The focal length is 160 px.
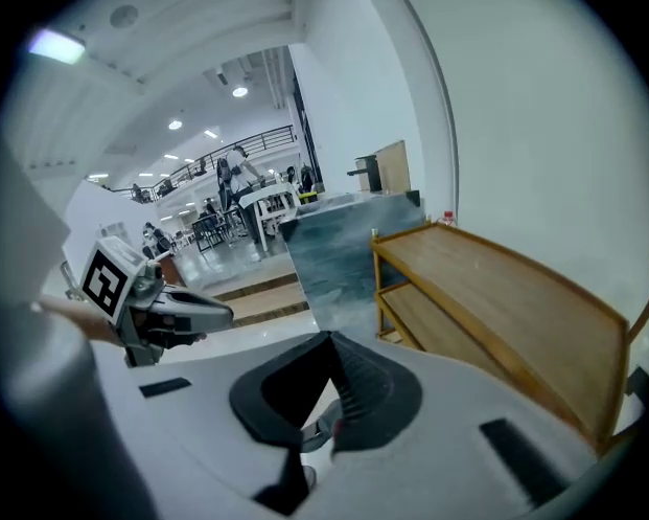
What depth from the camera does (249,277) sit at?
1664mm

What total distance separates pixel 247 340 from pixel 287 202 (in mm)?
1576

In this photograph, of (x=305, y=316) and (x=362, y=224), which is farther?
(x=305, y=316)

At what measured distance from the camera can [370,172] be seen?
67.1 centimetres

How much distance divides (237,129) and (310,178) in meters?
4.308

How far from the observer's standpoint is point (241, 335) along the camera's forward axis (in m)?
1.188

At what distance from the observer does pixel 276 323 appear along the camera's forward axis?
123.8cm

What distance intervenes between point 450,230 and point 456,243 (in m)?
0.096

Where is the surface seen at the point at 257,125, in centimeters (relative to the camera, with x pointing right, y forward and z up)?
(-285.3, 498.4, 558.2)

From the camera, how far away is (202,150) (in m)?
4.859

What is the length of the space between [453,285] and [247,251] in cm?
256.9

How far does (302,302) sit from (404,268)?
105.8 centimetres

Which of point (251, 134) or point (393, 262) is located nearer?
point (393, 262)

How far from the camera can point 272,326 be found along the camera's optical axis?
1211 millimetres

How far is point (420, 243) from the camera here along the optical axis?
0.440 m

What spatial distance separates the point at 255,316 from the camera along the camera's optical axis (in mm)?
1255

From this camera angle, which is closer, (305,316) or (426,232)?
(426,232)

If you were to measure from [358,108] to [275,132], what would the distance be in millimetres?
7057

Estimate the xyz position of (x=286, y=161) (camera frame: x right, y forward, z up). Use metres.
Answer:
(-1.686, 6.088, 4.305)

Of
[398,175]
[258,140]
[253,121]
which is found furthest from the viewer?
[258,140]

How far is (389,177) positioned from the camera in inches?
27.20

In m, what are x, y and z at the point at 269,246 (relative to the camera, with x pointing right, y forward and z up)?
(-0.828, 2.264, 0.200)

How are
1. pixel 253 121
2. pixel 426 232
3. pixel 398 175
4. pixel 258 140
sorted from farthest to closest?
pixel 258 140, pixel 253 121, pixel 398 175, pixel 426 232
